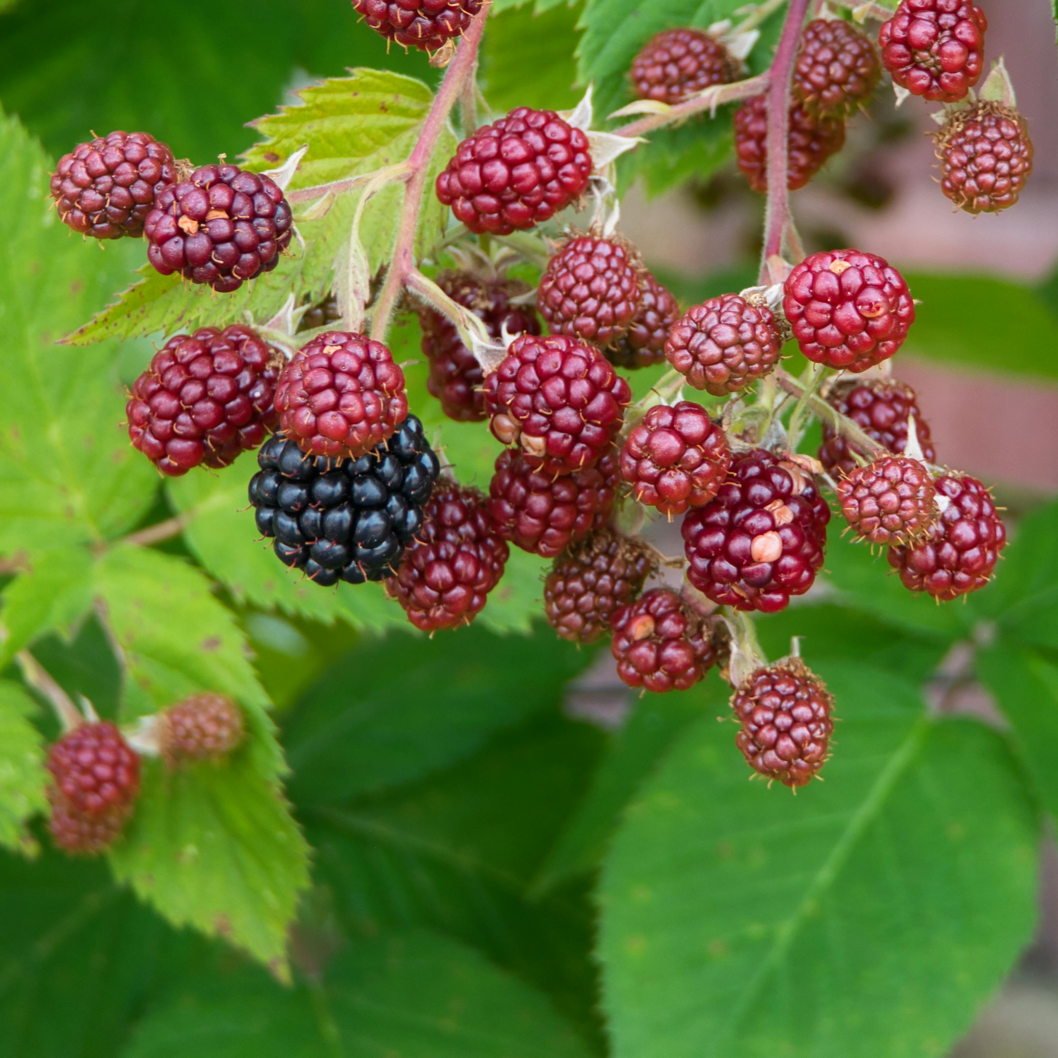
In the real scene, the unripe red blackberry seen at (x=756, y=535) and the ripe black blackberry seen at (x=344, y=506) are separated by four centimetres, point to point.
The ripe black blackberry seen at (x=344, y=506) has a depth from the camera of twenty-six centimetres.
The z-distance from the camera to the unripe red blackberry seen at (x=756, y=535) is twenty-six centimetres.
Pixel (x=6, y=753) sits thirty-five centimetres from the camera.
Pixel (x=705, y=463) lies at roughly twenty-five centimetres from the camera.
